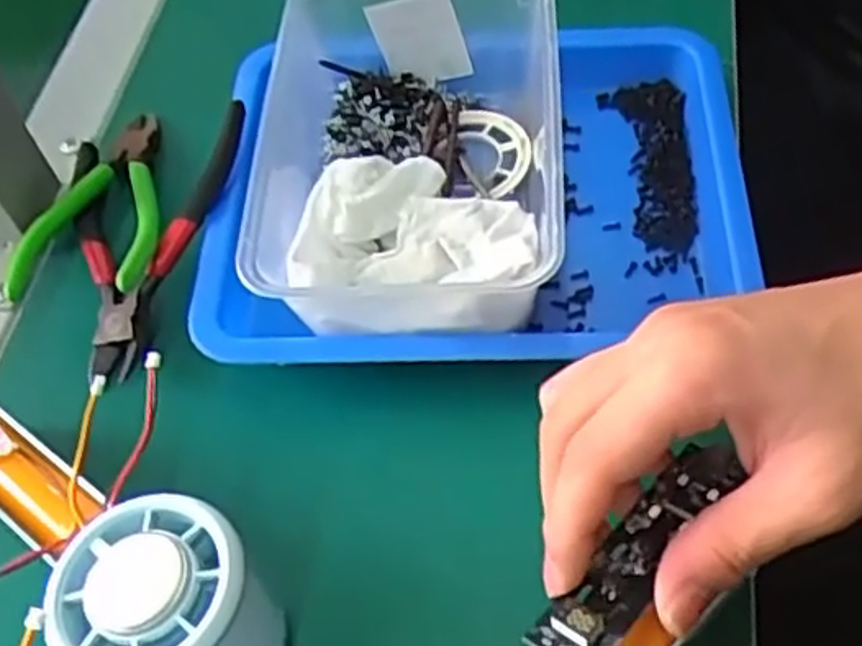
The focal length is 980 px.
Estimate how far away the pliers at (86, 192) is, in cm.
42.0
